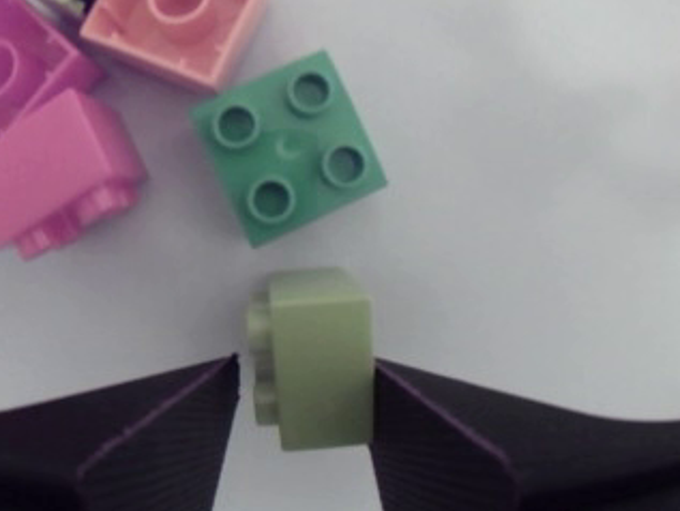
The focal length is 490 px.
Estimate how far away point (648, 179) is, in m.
0.124
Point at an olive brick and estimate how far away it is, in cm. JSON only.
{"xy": [316, 327], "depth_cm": 8.5}
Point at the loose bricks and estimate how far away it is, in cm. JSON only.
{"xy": [61, 168], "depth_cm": 8.2}
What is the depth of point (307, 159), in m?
0.098
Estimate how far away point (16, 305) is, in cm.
11.5
